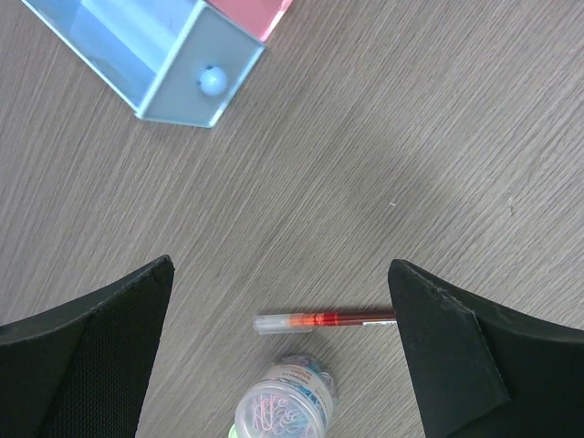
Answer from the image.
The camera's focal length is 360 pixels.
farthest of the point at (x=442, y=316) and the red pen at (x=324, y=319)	the red pen at (x=324, y=319)
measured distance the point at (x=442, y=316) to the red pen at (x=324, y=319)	16.3 centimeters
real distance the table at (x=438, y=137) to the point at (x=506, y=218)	6.5 centimeters
